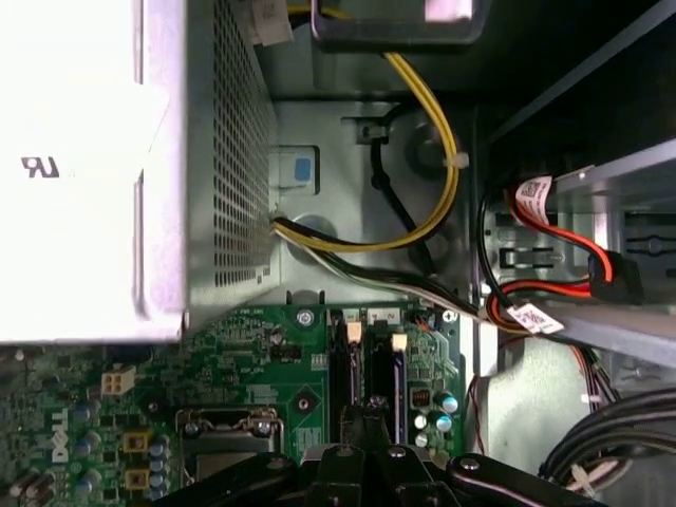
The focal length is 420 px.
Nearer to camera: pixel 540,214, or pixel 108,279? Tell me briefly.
Comparing pixel 540,214 with pixel 108,279, the nearer to the camera is pixel 108,279.
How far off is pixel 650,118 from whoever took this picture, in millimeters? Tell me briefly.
The distance between the lens and pixel 650,118 is 112 mm.
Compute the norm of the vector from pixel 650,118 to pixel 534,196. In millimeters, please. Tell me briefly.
The estimated distance from pixel 534,196 to pixel 650,118 is 48 mm.
